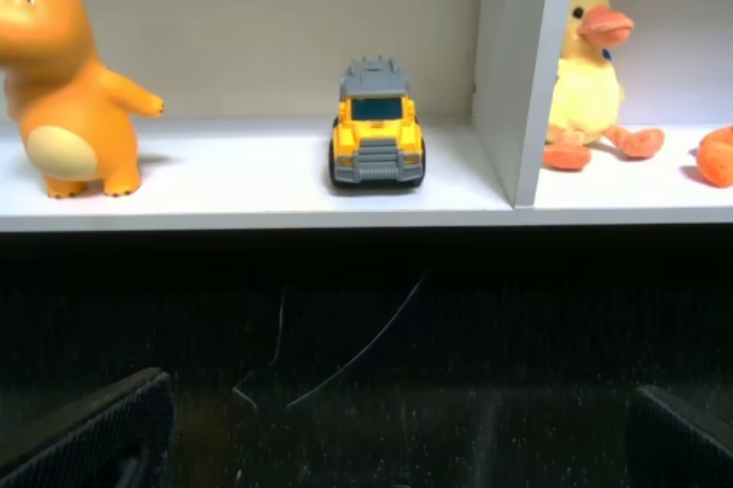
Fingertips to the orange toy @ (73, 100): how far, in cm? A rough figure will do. The orange toy @ (73, 100) is 29 cm away.
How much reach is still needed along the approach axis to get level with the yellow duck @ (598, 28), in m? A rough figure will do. 0.29 m forward.
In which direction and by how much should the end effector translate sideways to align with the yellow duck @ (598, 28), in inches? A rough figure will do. Approximately 5 in right.
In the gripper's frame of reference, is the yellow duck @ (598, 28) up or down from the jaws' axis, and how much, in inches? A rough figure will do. It's 3 in up.
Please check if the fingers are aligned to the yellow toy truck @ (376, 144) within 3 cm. Yes
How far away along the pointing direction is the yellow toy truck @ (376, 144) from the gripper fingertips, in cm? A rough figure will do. Something like 22 cm.
